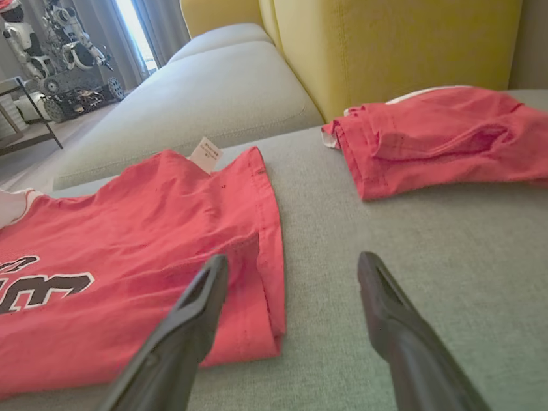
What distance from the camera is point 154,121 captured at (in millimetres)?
684

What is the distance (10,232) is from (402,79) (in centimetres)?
56.5

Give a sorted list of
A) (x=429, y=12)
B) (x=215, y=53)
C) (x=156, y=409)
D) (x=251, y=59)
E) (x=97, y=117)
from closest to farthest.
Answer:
(x=156, y=409)
(x=429, y=12)
(x=251, y=59)
(x=215, y=53)
(x=97, y=117)

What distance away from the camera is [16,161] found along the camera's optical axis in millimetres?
2206

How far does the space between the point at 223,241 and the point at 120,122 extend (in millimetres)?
649

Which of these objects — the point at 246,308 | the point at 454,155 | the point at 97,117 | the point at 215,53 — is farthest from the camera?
the point at 97,117

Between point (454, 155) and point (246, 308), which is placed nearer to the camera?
point (246, 308)

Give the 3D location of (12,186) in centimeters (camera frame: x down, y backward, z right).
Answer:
(-10.1, -179.7, -142.4)

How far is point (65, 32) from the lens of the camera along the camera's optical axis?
2.975 metres

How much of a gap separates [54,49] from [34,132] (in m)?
0.778

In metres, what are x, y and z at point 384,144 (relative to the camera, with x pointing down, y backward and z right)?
(-0.042, -0.226, 0.078)

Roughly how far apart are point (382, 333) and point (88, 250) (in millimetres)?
247

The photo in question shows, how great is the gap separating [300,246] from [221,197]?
0.102 m

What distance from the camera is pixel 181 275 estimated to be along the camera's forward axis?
0.182m

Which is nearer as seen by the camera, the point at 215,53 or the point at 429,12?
the point at 429,12

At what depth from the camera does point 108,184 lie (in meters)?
0.334

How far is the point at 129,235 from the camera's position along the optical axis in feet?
0.874

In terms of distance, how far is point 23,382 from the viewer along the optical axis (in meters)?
0.158

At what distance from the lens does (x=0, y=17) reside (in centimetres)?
297.6

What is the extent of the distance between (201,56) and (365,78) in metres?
1.030

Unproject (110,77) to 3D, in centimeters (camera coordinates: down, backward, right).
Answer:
(-118.7, -315.8, -151.8)

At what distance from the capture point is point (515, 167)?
0.202 metres

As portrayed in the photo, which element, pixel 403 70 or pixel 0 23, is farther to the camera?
pixel 0 23
